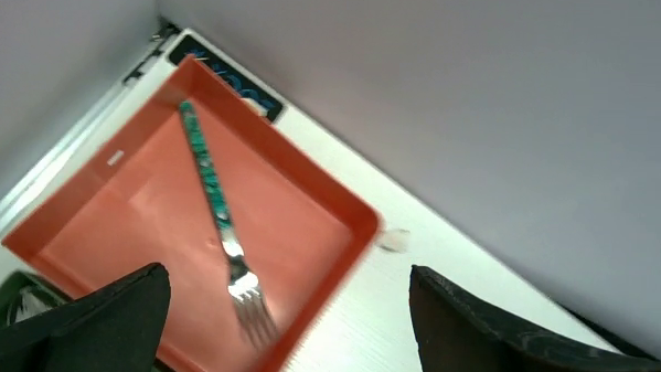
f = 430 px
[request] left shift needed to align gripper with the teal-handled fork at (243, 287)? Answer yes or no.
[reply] Yes.
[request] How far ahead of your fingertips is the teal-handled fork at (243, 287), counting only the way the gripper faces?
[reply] 10.8 centimetres.
